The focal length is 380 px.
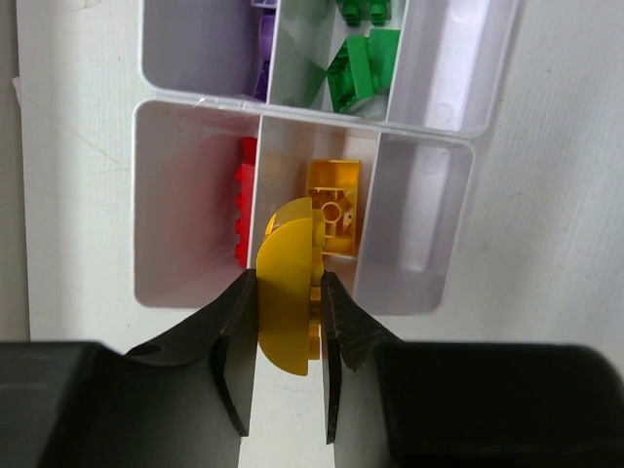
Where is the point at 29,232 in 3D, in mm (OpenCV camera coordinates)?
(-258, -5, 355)

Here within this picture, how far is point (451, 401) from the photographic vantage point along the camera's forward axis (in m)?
0.030

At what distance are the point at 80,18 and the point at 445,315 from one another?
362 millimetres

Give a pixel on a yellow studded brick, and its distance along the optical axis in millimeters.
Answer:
[333,199], 244 millimeters

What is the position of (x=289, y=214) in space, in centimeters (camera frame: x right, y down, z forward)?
(-0.6, -0.9, 14.2)

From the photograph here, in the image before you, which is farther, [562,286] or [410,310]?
[562,286]

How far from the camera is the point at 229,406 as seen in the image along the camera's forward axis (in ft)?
0.284

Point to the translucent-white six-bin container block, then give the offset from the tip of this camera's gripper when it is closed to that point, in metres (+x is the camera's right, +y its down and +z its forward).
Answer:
(420, 249), offset (0.088, -0.009, 0.122)

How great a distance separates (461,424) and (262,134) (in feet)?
0.505

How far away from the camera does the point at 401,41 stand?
0.554 ft

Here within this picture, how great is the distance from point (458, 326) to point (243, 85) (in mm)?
224

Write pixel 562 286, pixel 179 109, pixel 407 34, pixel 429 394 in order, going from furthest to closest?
pixel 562 286
pixel 407 34
pixel 179 109
pixel 429 394

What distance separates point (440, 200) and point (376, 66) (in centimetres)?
9.8

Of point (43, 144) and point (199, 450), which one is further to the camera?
point (43, 144)

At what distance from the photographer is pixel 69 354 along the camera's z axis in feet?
0.116

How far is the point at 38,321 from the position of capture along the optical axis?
0.376 metres

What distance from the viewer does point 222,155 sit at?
23.5cm

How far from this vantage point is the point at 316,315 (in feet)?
0.463

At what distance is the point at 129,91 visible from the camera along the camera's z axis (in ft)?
0.986
